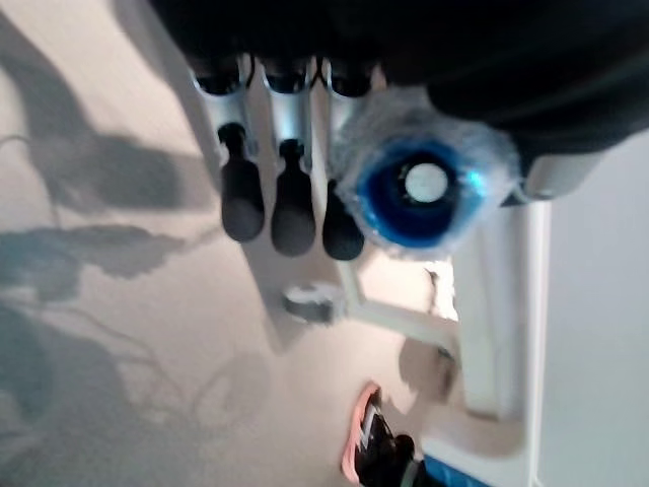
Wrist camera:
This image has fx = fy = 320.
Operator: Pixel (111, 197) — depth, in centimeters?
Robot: Around 46.9 centimeters.
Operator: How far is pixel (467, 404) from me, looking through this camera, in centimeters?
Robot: Around 39.8 centimeters.
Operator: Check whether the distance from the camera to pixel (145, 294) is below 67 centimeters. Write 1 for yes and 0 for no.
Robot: 1
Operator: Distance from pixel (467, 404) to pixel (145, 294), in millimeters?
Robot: Around 508 millimeters.
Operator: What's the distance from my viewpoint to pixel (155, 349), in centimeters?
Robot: Around 54.1 centimeters.
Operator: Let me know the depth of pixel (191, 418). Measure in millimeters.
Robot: Around 586 millimeters.
